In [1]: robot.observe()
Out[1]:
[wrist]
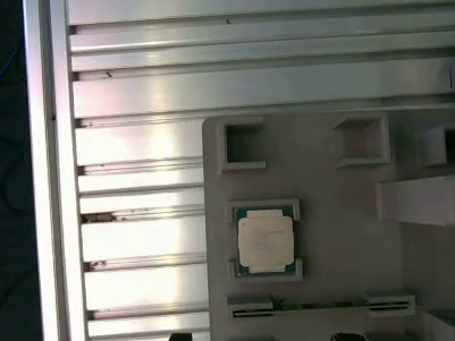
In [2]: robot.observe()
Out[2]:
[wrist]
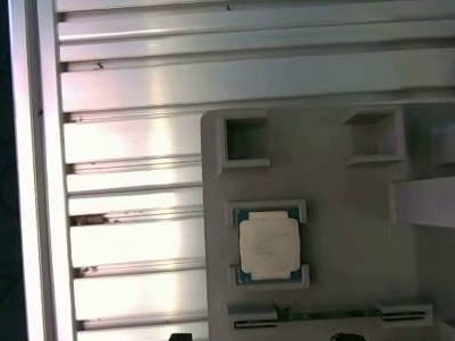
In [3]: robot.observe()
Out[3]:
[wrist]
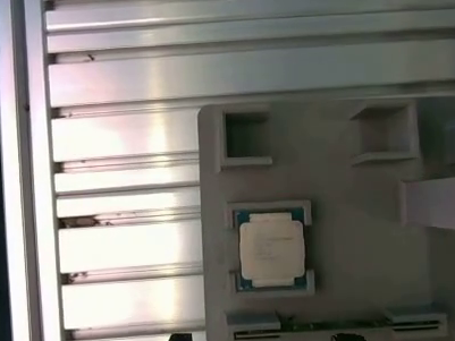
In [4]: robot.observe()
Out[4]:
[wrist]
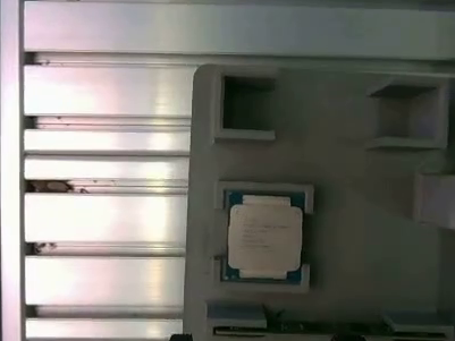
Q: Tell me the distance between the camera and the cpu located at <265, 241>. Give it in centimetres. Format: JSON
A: {"estimate_cm": 26.2}
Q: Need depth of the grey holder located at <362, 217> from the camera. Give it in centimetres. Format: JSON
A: {"estimate_cm": 27.7}
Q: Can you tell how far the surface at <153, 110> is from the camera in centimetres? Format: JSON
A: {"estimate_cm": 28.1}
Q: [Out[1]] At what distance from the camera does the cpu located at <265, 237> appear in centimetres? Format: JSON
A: {"estimate_cm": 34.9}
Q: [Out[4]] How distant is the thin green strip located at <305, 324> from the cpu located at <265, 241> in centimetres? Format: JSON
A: {"estimate_cm": 5.9}
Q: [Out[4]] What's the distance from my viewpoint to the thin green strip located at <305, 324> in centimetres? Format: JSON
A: {"estimate_cm": 27.0}
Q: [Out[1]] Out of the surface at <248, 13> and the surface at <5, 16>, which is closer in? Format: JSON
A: {"estimate": "surface at <248, 13>"}
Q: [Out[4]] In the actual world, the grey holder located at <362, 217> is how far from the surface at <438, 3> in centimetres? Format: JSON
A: {"estimate_cm": 14.5}
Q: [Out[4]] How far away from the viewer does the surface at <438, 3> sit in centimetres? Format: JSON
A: {"estimate_cm": 28.3}
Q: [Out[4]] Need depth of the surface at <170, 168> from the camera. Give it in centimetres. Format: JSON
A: {"estimate_cm": 28.2}
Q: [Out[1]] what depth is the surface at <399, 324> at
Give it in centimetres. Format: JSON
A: {"estimate_cm": 36.1}
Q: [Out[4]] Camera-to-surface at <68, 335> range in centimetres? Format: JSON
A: {"estimate_cm": 28.4}
